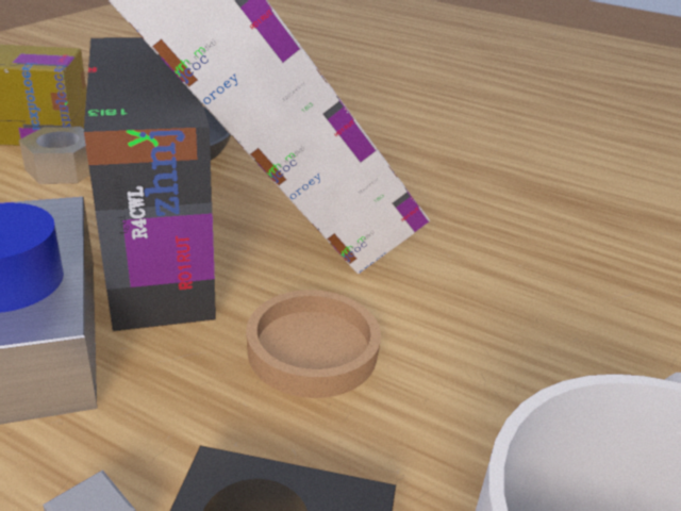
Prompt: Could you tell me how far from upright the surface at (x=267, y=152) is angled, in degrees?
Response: roughly 0°

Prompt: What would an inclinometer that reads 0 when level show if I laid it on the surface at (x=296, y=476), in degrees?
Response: roughly 0°

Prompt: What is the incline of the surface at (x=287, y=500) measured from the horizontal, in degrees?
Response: roughly 90°

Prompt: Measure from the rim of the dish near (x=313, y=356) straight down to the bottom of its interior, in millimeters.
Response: roughly 9 mm

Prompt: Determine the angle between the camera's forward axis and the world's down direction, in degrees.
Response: roughly 57°

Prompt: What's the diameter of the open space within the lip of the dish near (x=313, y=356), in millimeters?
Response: roughly 49 mm

